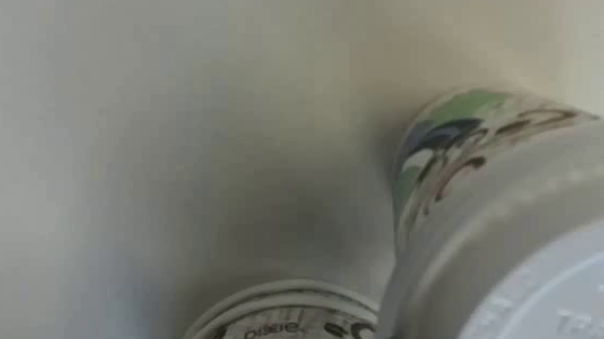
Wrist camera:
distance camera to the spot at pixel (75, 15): 9.2 in
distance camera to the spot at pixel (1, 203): 9.9 in
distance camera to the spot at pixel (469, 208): 5.2 in
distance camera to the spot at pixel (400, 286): 5.5 in
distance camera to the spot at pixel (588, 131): 5.2 in
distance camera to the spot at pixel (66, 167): 9.8 in
